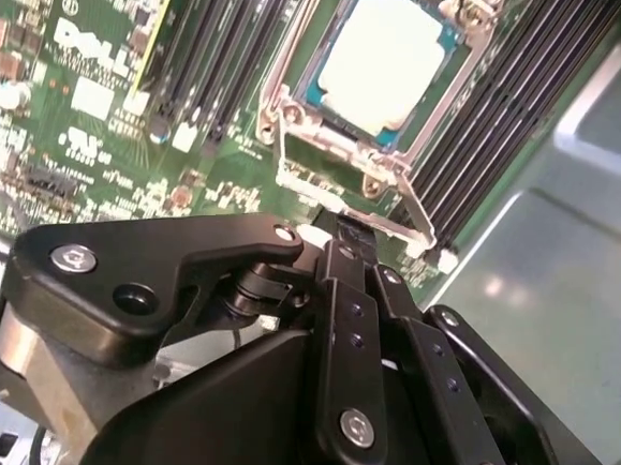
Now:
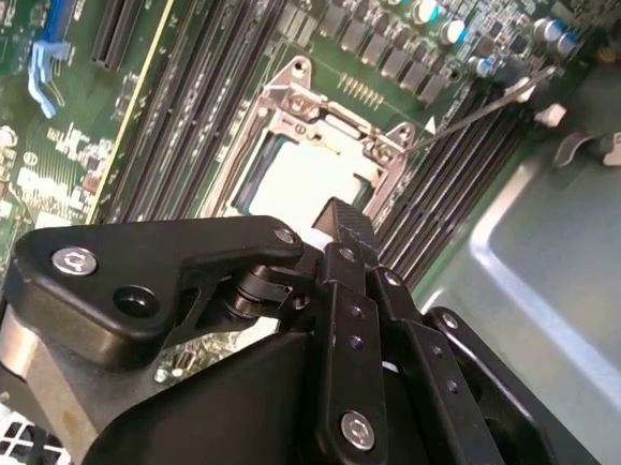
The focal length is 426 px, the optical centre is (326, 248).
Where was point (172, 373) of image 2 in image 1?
hidden
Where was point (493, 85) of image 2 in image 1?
out of view
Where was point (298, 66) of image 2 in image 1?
out of view
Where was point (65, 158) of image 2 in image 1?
[111, 7]
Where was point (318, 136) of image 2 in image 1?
out of view
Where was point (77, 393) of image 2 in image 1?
on the gripper
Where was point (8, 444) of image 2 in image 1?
hidden
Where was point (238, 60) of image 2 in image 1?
out of view
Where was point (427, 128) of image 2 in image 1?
out of view
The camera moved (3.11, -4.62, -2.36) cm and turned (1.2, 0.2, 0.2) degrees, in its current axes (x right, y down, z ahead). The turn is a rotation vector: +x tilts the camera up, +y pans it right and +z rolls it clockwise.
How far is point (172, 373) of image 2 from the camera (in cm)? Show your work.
Match in image 1: hidden, so can't triangulate
Depth ≈ 23.6 cm
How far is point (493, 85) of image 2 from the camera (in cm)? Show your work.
Match in image 1: out of view, so can't triangulate
Depth ≈ 18.3 cm
